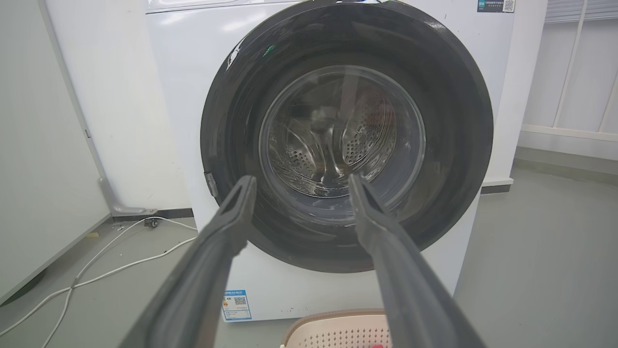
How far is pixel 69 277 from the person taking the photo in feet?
2.77

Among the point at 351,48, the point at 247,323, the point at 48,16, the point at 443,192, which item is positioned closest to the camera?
the point at 351,48

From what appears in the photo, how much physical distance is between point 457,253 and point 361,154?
0.34 metres

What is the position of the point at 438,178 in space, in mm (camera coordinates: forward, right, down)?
(423, 236, 19)

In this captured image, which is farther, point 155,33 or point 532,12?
point 532,12

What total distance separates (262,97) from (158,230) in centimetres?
102.7

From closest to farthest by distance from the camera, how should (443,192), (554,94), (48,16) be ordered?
(443,192)
(48,16)
(554,94)

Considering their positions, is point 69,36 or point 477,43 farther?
point 69,36

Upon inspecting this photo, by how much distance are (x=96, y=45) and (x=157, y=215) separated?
2.547ft

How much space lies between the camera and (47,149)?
0.84 metres

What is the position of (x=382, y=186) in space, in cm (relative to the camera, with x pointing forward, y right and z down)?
(51.1, 16.4, 4.1)

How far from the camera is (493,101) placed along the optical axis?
1.390 feet

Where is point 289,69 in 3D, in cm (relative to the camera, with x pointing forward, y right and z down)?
(37.7, -2.8, -15.6)

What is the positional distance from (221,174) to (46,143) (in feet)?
3.03

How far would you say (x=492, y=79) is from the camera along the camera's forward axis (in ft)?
1.34

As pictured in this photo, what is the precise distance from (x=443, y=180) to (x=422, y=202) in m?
0.06

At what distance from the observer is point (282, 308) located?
60.6 cm

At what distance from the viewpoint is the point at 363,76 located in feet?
1.32

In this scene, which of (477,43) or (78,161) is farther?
(78,161)

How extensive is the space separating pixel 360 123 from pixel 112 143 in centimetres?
113.6

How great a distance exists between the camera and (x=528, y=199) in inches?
43.22

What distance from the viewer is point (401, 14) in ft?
1.03

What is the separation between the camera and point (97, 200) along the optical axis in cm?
105.9
